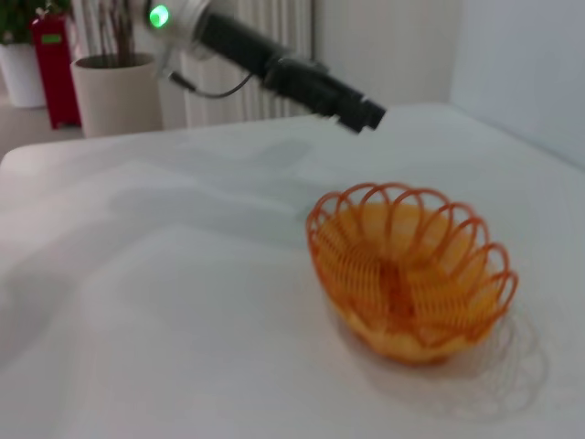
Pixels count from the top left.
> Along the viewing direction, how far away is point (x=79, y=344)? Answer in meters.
0.347
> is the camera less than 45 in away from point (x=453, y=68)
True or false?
True.
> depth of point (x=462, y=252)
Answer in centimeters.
39.2
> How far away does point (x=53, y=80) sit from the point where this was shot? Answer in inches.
111.6
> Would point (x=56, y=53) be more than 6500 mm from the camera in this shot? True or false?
False.
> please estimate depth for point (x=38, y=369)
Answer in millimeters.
328
